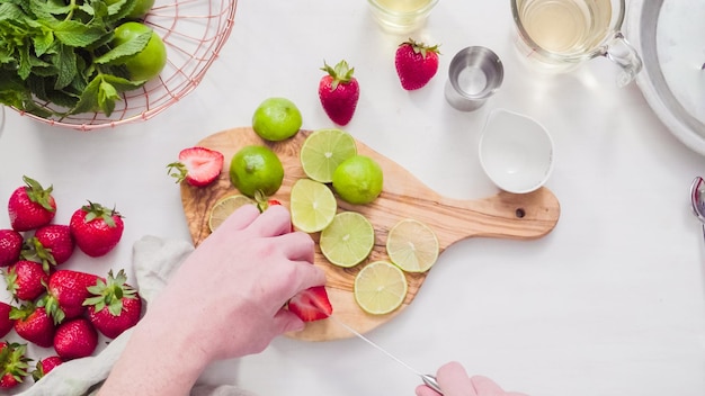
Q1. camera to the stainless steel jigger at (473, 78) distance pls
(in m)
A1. 0.957 meters

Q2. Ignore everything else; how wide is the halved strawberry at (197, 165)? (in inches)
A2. 1.3 inches

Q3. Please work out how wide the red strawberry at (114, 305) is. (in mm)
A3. 49 millimeters

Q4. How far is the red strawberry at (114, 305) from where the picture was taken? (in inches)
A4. 35.5 inches

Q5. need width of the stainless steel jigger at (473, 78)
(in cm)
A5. 4.8 centimeters

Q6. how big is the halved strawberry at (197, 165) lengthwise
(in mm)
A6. 48 millimeters

